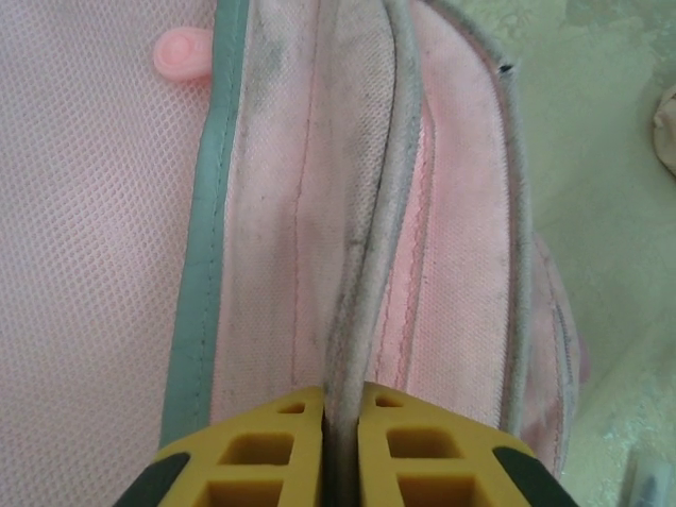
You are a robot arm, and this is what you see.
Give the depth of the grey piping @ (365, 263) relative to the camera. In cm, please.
The grey piping @ (365, 263) is at a depth of 7.9cm.
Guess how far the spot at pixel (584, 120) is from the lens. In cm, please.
The range from the camera to the spot at pixel (584, 120) is 29.3cm.
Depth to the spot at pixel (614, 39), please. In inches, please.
The camera sees the spot at pixel (614, 39) at a depth of 12.5in.
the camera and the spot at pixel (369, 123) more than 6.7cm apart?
yes
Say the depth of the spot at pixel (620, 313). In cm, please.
Along the camera's viewing axis, the spot at pixel (620, 313) is 26.2cm out.
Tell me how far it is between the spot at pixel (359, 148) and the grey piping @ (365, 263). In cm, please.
From the spot at pixel (359, 148) to the grey piping @ (365, 263) it is 2.4cm.
